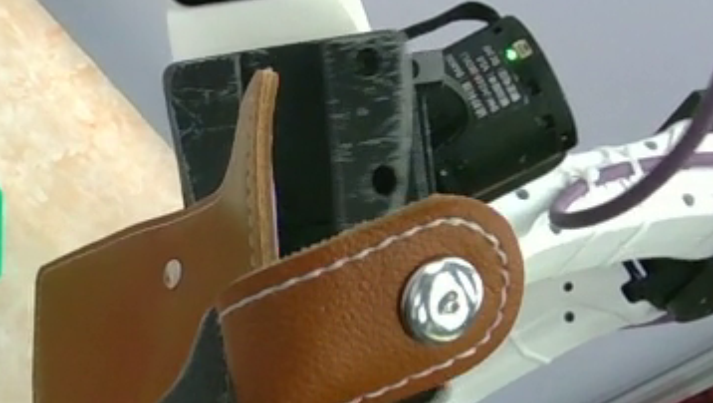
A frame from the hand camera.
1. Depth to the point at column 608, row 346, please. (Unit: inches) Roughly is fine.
Approximately 37 inches.
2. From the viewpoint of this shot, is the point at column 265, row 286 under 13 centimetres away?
Yes.
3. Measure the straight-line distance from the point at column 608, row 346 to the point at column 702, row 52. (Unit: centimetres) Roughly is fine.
My estimate is 32 centimetres.
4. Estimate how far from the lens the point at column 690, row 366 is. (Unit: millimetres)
The camera is 920 millimetres from the point at column 690, row 366.
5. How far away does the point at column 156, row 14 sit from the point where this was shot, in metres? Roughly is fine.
Roughly 0.90 metres.
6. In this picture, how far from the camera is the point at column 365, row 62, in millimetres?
227 millimetres.
